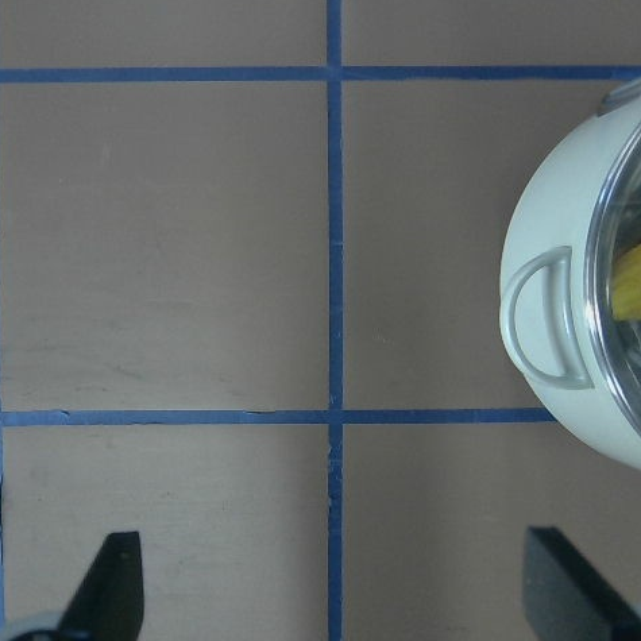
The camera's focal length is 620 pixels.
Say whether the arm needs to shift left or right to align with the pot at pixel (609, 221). Right
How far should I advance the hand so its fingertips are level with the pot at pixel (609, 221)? 0.148 meters
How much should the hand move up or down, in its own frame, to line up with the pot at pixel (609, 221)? 0.089 meters up
